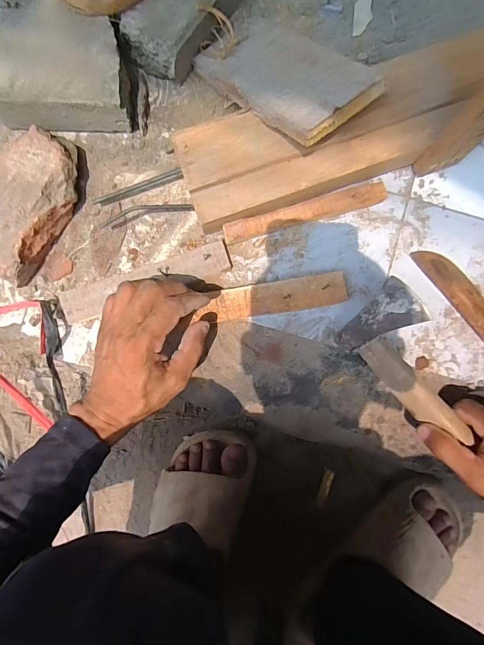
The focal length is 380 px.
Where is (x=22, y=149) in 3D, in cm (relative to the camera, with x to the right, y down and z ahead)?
(-23.5, -18.5, 40.2)

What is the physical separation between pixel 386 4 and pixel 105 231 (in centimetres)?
44.1

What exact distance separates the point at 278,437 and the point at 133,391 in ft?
0.956

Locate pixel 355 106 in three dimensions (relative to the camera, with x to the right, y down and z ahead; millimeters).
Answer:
(109, -207, 361)

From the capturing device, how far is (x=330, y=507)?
56.4 centimetres

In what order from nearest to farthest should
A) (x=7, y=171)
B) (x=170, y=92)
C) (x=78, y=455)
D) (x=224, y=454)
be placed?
(x=78, y=455) → (x=7, y=171) → (x=170, y=92) → (x=224, y=454)

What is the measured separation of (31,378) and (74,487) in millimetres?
277

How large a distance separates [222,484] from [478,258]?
43.5cm

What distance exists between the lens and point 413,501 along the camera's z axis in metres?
0.535

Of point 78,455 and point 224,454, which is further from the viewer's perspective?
point 224,454

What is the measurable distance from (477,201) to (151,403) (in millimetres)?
449

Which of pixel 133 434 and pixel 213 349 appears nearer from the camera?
pixel 213 349

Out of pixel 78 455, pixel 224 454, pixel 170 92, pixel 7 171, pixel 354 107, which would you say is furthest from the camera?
pixel 224 454

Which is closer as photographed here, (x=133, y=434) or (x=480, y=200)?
(x=480, y=200)

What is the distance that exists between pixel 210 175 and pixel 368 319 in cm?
23.3

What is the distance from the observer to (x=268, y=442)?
55.5 centimetres

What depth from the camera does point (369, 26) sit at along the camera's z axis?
1.509ft

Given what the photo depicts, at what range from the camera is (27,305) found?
0.438 m

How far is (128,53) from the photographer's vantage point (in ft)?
1.424

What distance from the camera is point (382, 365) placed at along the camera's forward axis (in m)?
0.417

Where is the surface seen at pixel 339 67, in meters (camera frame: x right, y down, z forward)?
(0.097, -0.255, 0.376)

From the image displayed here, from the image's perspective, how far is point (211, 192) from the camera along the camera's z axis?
1.335ft

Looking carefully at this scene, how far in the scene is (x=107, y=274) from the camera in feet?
1.466
